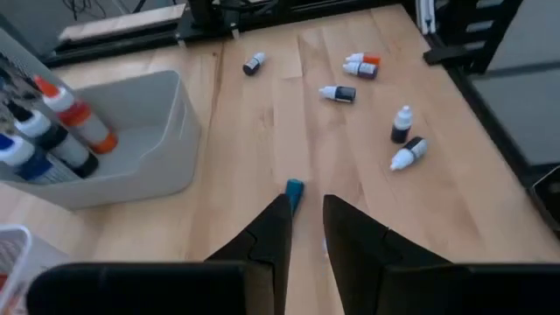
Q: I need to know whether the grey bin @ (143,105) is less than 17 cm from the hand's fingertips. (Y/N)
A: N.
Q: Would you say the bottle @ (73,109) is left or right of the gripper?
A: Left.
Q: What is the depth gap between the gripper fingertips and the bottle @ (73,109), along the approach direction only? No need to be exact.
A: 10 in.
